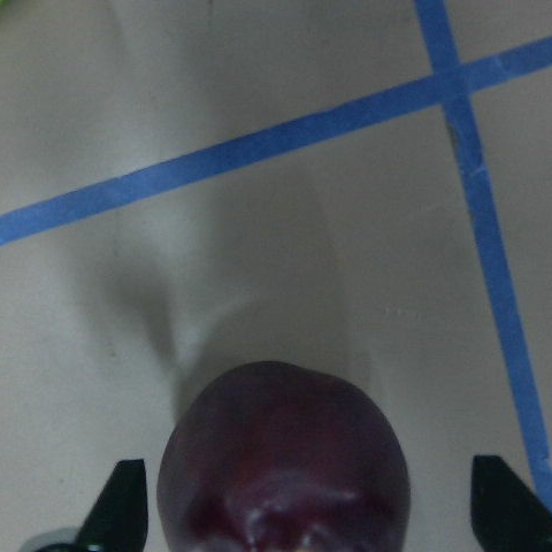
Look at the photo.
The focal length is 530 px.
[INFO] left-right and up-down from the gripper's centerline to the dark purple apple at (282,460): left: 0.008 metres, then up: 0.012 metres
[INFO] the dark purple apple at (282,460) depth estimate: 0.140 metres
